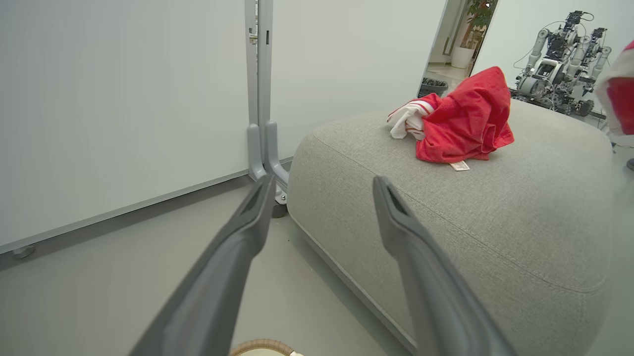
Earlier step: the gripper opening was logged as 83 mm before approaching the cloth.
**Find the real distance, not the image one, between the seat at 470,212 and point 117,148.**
approx. 0.700 m

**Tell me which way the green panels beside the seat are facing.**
The panels are white, not green.

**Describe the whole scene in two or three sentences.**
A rounded grey fabric seat stands on a smooth grey floor, with a crumpled red and white cloth item on top. White panels with metal frames stand behind it, and robotic equipment and a potted plant are visible in the background. Two dark gripper fingers reach in from the bottom of the view.

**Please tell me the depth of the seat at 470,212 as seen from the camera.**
approx. 0.325 m

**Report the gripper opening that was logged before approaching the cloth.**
The gripper opening was logged as 83 mm.

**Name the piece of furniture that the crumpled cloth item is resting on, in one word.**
Ottoman

